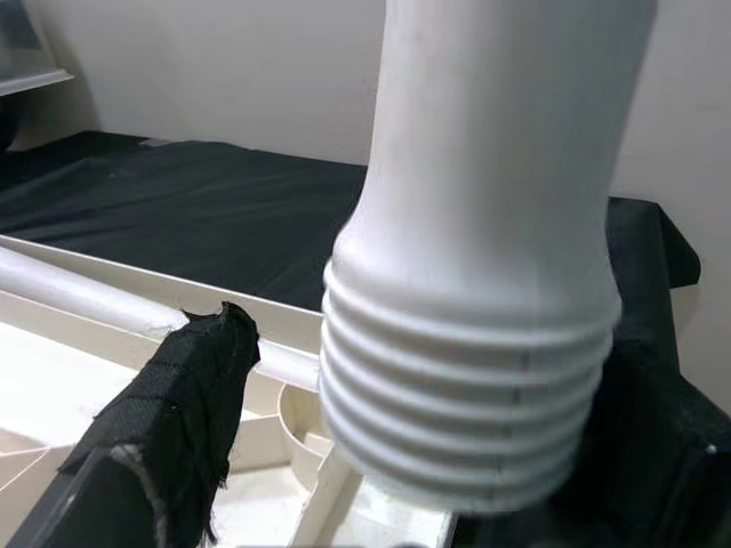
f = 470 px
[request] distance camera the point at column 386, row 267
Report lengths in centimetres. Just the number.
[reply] 6.1
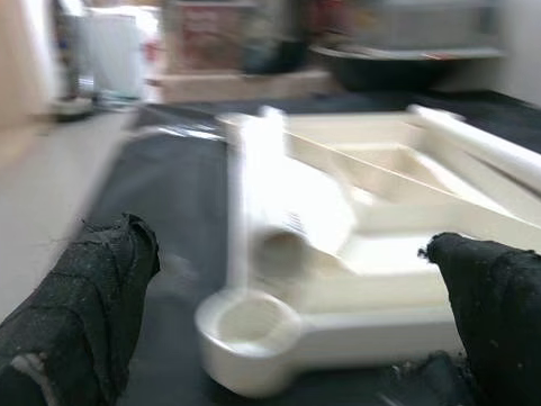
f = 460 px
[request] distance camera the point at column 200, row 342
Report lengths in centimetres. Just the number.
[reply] 33.4
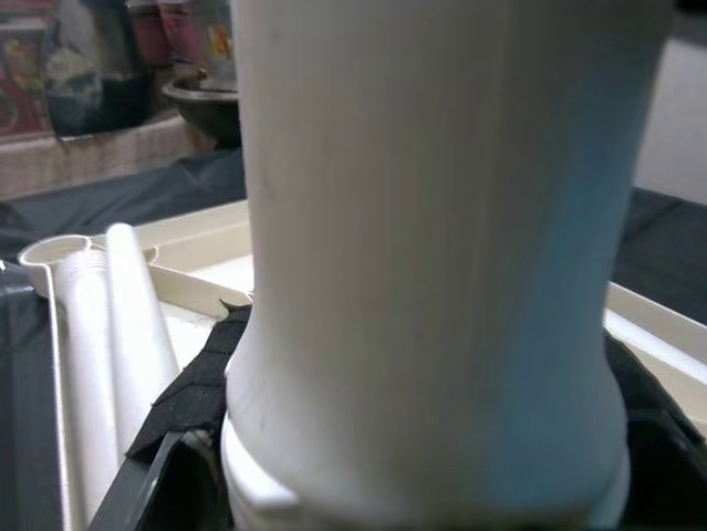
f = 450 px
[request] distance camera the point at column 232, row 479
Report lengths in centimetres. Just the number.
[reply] 6.2
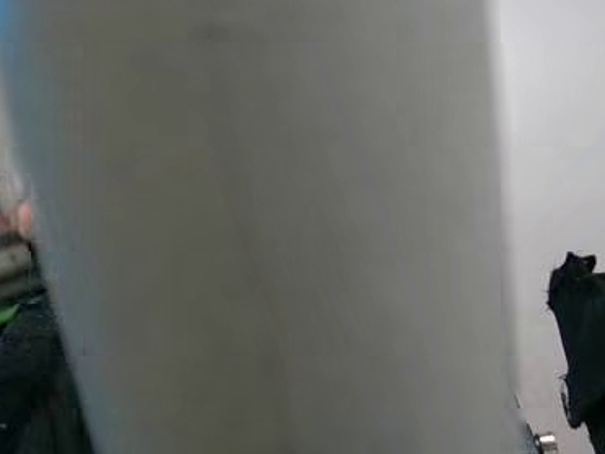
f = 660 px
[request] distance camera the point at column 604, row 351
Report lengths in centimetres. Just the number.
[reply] 8.3
